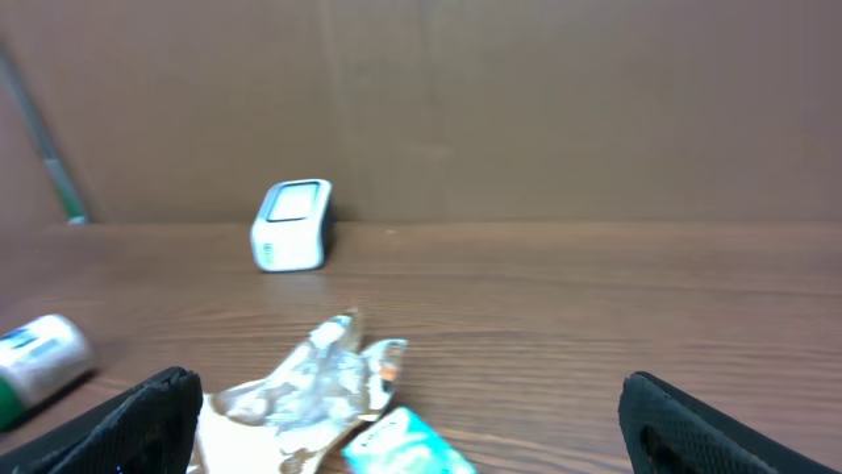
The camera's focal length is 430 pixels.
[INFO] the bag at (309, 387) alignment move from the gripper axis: 0.084 m to the left and 0.170 m down
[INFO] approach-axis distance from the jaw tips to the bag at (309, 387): 0.176 m
